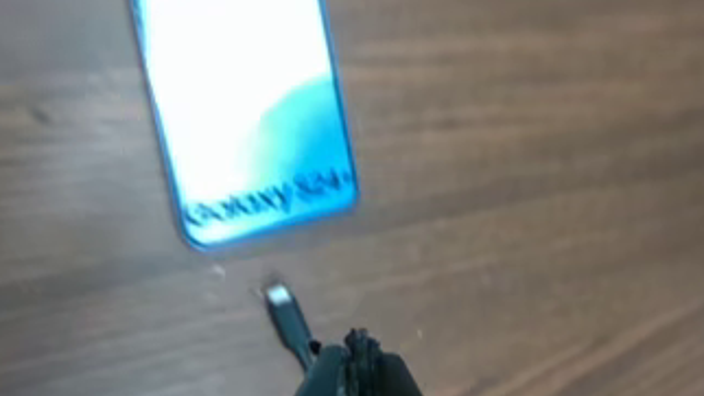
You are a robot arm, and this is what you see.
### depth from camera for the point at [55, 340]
26.7 centimeters.

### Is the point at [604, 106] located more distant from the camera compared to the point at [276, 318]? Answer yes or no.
Yes.

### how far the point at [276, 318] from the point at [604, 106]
20.1 centimeters.

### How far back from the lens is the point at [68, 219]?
26.5 centimeters.

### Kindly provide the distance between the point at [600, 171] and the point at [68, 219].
25.5 centimeters.

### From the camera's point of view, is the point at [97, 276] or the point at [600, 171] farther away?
The point at [600, 171].

